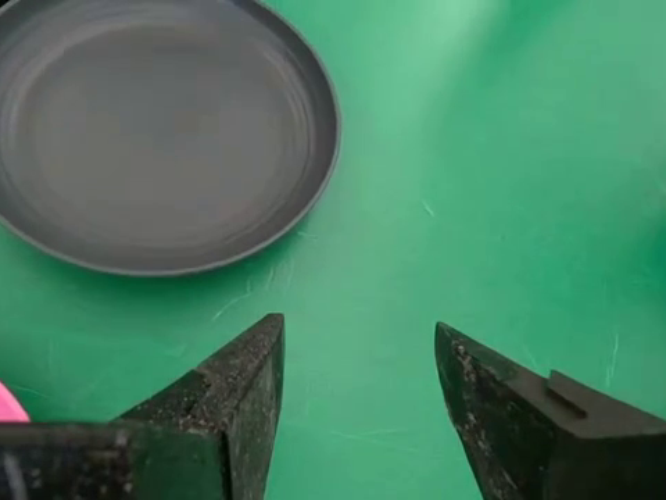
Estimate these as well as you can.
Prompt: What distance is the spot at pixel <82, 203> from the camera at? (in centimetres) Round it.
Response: Looks like 22 centimeters.

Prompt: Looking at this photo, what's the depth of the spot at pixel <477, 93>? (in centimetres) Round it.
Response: Maybe 32 centimeters.

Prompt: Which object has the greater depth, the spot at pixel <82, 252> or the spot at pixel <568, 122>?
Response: The spot at pixel <568, 122>, it's more distant.

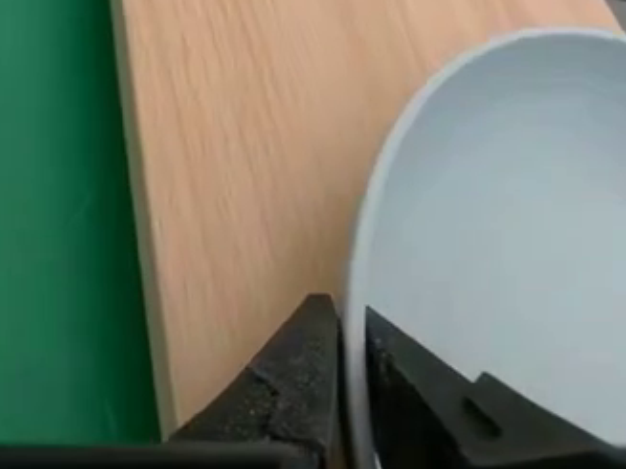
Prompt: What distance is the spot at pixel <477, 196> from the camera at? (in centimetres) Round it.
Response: Looks like 15 centimeters.

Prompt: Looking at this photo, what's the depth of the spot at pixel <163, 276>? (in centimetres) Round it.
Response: Maybe 12 centimeters.

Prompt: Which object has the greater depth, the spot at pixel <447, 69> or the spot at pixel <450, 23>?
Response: The spot at pixel <450, 23>, it's more distant.

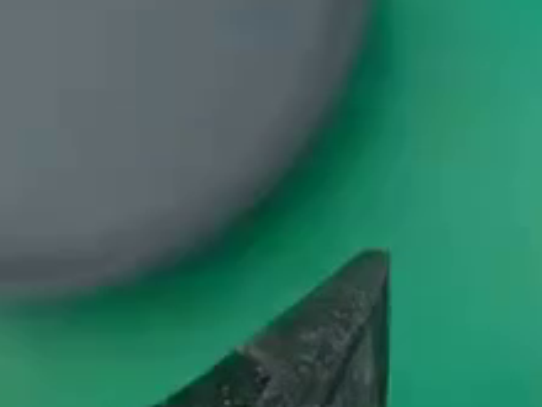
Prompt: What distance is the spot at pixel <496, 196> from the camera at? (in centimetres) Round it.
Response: Looks like 22 centimeters.

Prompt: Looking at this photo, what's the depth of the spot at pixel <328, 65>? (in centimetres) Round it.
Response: Maybe 23 centimeters.

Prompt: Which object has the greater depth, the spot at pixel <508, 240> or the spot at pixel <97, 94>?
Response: The spot at pixel <97, 94>, it's more distant.

